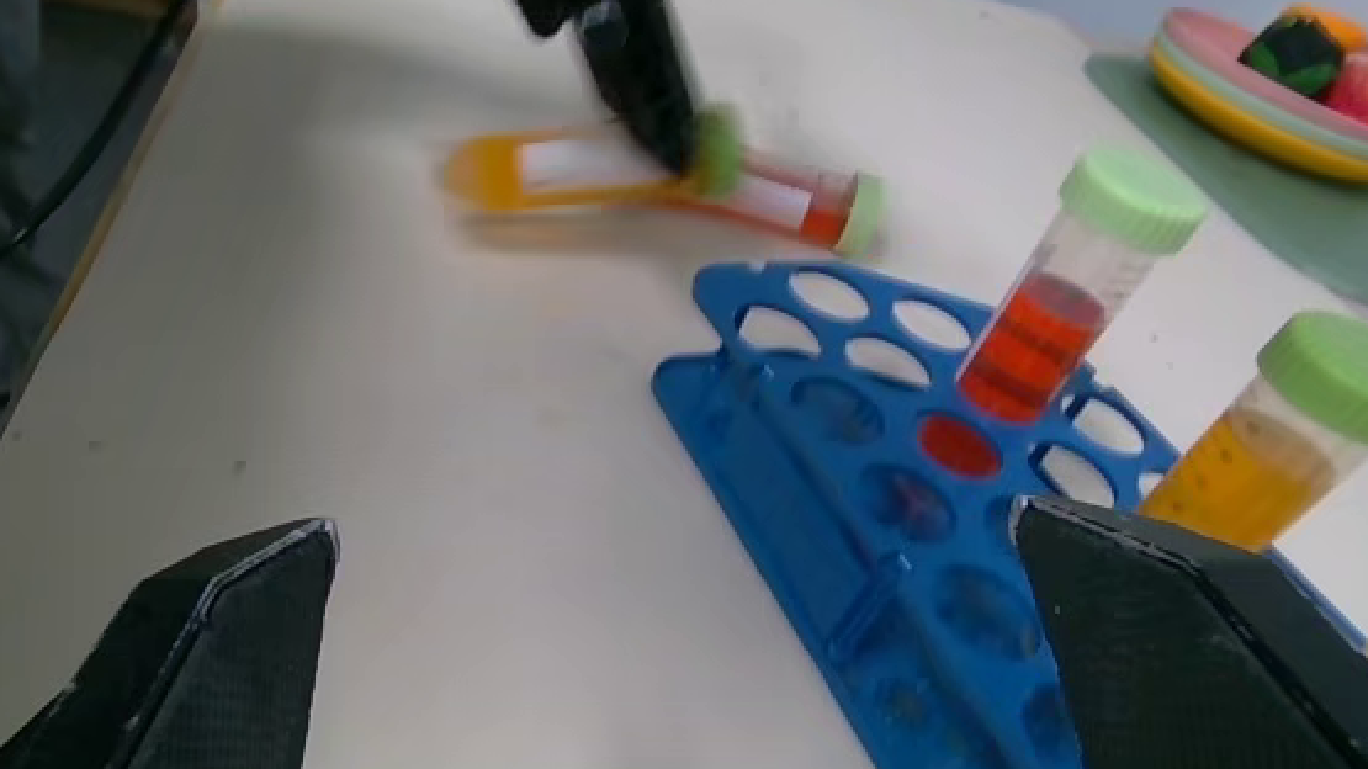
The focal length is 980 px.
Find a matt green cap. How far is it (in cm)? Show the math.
Location: (1327, 358)
Endpoints: (1323, 314), (1323, 425)
Apparent span = 425 - 314 = 111 px
True span ≈ 2.5 cm
Distance from the camera = focal length * true span / apparent span = 980 * 2.5 / 111 = 22.1 cm
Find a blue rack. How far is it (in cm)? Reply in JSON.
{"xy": [883, 553], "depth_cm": 23.5}
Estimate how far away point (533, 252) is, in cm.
36.6
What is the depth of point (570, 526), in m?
0.279
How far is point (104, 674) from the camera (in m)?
0.066
